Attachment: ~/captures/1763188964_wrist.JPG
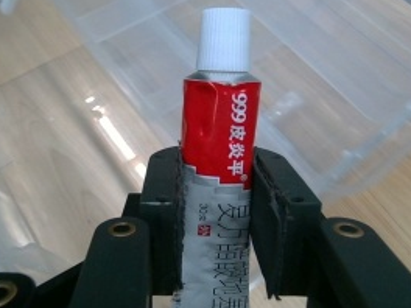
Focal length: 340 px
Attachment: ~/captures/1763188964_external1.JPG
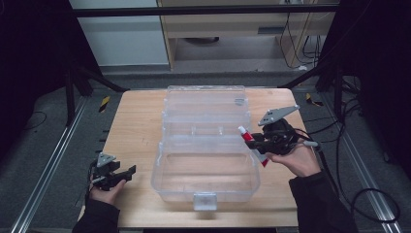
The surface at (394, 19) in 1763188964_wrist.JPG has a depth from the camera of 453 mm.
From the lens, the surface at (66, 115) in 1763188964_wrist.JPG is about 347 mm away.
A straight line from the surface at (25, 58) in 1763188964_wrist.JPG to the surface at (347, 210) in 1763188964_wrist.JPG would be 382 mm long.
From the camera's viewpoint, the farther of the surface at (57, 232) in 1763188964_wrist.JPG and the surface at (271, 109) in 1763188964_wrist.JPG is the surface at (271, 109) in 1763188964_wrist.JPG.
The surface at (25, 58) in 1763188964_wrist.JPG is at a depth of 376 mm.
